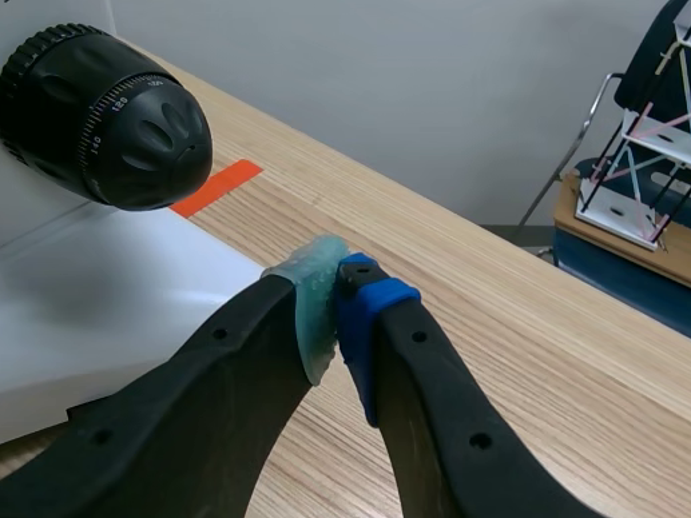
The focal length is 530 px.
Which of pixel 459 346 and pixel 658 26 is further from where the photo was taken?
pixel 658 26

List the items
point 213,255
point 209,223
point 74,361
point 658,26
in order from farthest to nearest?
point 658,26 > point 209,223 > point 213,255 > point 74,361

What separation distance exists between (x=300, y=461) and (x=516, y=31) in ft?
3.336

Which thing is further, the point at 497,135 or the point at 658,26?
the point at 497,135

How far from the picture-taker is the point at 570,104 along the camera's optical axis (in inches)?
43.56

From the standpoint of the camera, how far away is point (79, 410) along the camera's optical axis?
22.5cm

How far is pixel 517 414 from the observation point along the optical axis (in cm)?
28.1

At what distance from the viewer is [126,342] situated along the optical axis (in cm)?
21.8

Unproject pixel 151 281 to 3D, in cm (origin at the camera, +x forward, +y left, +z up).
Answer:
(23.4, 8.4, -1.0)

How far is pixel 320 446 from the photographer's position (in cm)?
24.8

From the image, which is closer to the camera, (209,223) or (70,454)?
(70,454)

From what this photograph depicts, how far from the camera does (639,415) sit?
29.4 centimetres

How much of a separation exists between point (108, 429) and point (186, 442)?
1.1 cm

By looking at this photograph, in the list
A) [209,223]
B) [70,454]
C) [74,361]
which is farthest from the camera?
[209,223]

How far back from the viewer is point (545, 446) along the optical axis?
0.269 m

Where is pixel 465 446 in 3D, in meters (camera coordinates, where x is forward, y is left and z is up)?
(0.065, -0.015, -0.024)

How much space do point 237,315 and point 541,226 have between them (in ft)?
4.202

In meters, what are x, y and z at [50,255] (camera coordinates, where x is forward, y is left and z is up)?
(0.221, 0.120, 0.001)

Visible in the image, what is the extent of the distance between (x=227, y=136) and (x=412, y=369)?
0.372m

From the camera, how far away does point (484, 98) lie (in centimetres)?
113.6

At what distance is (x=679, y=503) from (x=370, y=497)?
0.167 m

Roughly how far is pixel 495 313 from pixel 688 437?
0.134 m

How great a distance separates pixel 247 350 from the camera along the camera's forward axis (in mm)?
91
